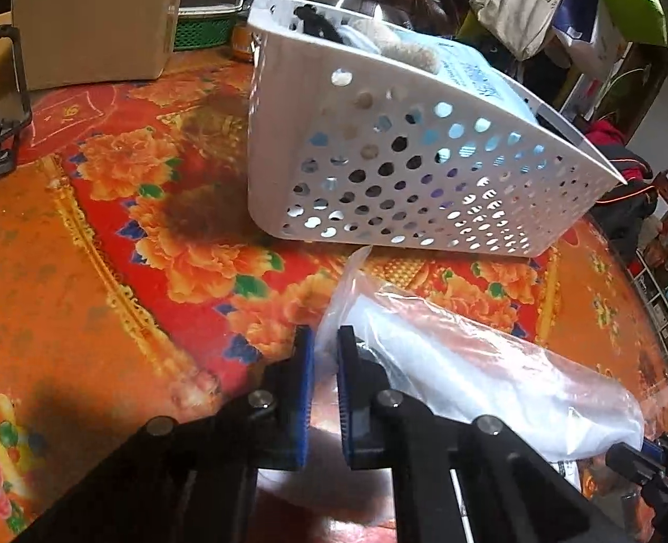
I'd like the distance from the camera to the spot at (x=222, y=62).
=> 366 mm.
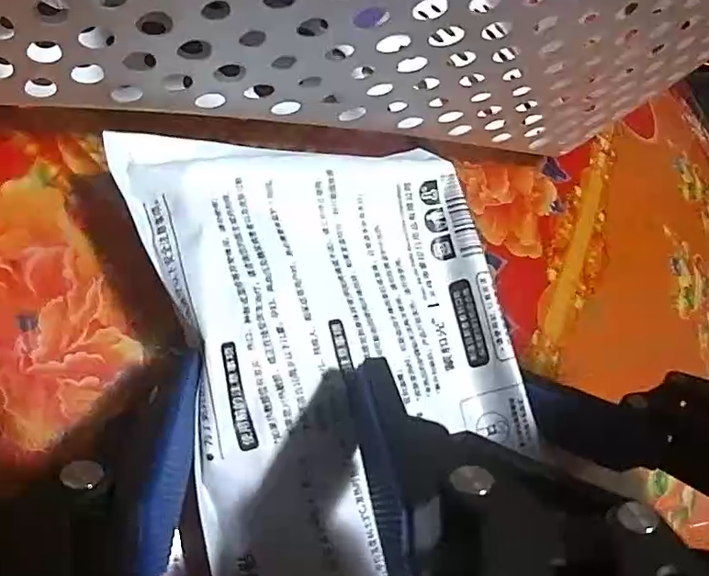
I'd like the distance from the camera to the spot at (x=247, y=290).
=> 132 mm.
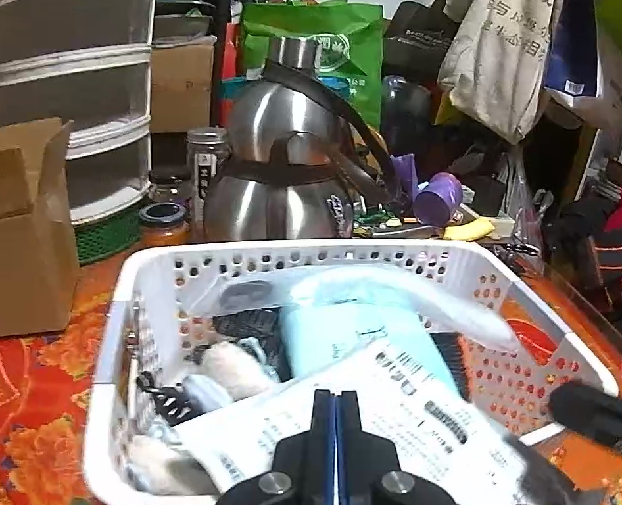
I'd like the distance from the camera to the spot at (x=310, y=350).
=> 223 mm.
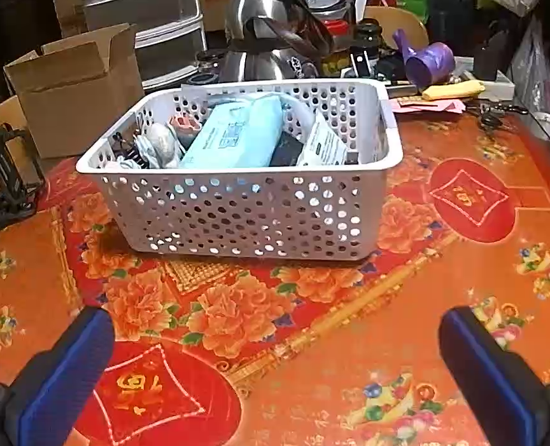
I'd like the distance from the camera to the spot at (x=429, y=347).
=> 304 mm.
